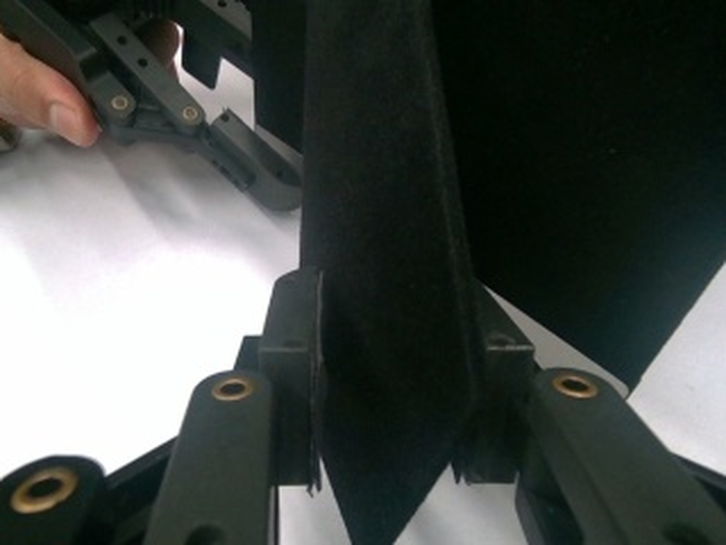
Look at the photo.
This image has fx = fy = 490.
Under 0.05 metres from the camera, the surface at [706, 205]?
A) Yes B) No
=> B
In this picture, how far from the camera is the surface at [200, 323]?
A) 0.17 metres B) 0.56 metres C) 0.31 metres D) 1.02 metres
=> A
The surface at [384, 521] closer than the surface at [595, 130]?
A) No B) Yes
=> B
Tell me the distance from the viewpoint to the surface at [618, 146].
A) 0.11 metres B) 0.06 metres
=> A
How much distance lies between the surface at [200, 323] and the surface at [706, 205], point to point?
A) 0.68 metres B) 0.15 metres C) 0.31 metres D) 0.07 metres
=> B
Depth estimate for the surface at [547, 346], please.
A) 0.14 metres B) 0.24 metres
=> A
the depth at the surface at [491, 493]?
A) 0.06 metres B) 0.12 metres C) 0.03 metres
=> B
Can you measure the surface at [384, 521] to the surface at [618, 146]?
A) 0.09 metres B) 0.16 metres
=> A
